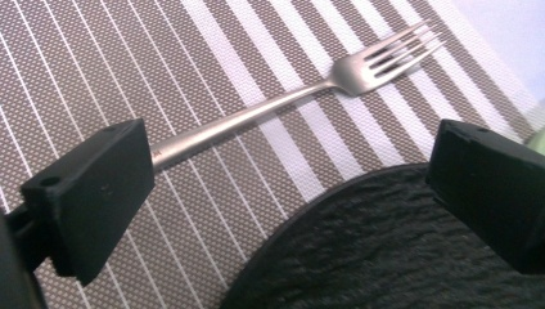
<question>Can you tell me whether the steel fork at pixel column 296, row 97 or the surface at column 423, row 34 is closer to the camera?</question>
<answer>The steel fork at pixel column 296, row 97</answer>
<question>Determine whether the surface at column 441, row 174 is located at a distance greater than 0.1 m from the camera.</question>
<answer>No</answer>
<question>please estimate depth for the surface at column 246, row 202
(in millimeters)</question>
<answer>128 mm</answer>
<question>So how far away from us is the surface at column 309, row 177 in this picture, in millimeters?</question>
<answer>135 mm</answer>
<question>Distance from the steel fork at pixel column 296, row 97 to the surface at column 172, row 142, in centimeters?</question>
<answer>6.5 cm</answer>
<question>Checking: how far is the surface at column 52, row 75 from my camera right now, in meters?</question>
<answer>0.132 m</answer>
